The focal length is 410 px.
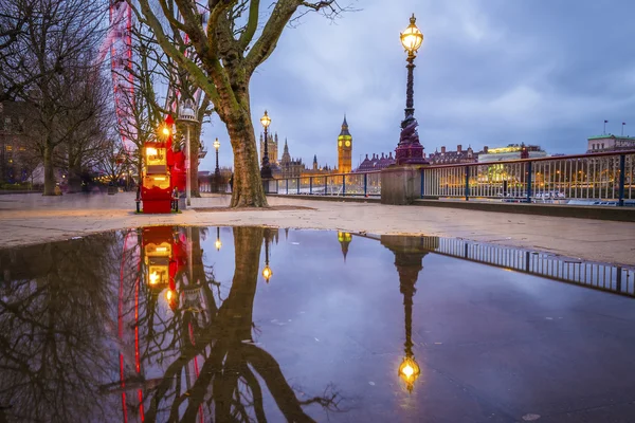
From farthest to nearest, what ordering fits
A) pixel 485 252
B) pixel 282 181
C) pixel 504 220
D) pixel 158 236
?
pixel 282 181, pixel 504 220, pixel 158 236, pixel 485 252

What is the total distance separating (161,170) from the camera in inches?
480

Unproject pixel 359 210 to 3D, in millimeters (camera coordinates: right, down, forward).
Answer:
(1406, -18, 13859)

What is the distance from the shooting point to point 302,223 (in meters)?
9.16

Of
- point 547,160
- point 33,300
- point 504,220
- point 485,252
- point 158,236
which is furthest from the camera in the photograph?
point 547,160

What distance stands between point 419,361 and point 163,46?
45.5 feet

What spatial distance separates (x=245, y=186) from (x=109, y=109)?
34.8m

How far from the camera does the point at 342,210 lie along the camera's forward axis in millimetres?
13859

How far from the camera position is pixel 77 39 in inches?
652

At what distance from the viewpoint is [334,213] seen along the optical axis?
12.8m

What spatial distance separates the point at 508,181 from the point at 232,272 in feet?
41.4

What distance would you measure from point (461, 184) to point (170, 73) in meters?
19.6

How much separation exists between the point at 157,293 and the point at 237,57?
11398mm

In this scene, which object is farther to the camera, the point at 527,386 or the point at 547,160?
the point at 547,160

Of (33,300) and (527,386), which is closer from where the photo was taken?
(527,386)

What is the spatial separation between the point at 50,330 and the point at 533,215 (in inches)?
481

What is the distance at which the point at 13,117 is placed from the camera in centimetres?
2656

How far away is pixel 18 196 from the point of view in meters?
37.0

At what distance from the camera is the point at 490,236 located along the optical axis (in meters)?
6.89

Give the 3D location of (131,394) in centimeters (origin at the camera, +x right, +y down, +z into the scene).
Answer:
(-81, 80, 179)

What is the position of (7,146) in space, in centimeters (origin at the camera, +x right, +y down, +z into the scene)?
(-5788, -1217, 7706)

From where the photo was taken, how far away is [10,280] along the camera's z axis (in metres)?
3.86

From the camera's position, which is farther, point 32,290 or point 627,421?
point 32,290
